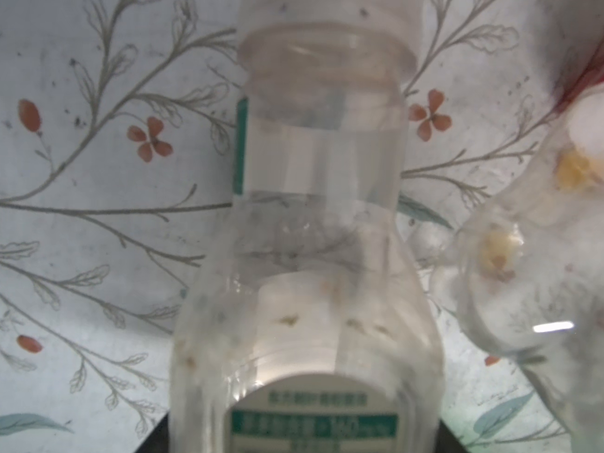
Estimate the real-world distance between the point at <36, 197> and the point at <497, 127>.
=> Roughly 5.8 in.
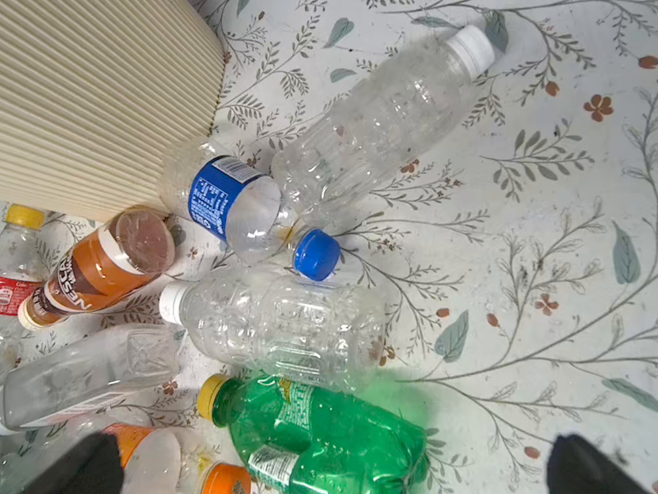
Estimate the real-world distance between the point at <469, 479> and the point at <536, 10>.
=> Roughly 11.7 in.
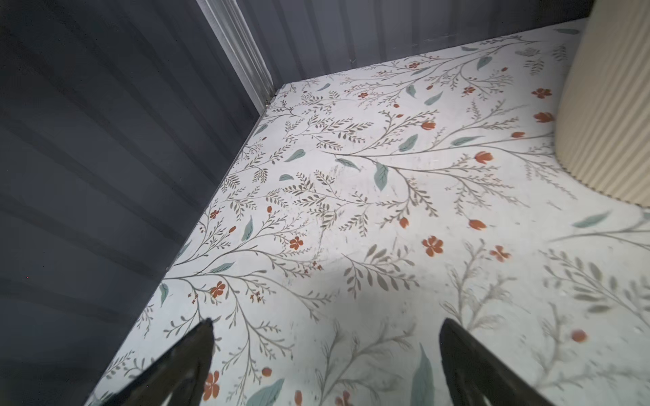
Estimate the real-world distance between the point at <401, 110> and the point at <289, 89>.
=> Roughly 9.8 in.
